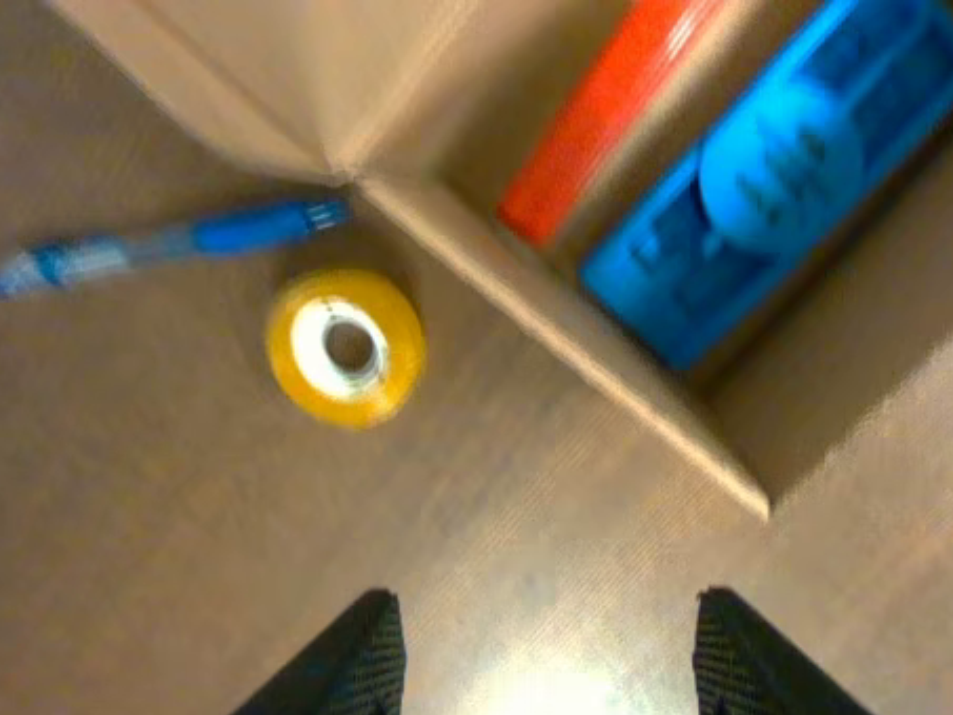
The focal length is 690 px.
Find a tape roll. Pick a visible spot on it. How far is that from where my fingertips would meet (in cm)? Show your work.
Where the fingertips would meet: at (549, 621), depth ≈ 9.5 cm
Tape roll: at (341, 329), depth ≈ 26.7 cm
Forward = object depth − fingertip depth = 26.7 − 9.5 = 17.2 cm
Right of the fingertips ≈ -8.3 cm
Down from the fingertips ≈ -5.4 cm
Distance = √(forward² + right² + down²) = √(17.2² + (-8.3)² + (-5.4)²) = 19.8 cm
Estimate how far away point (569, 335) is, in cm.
17.6
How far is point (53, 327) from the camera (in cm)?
26.9
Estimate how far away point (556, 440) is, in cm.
28.1
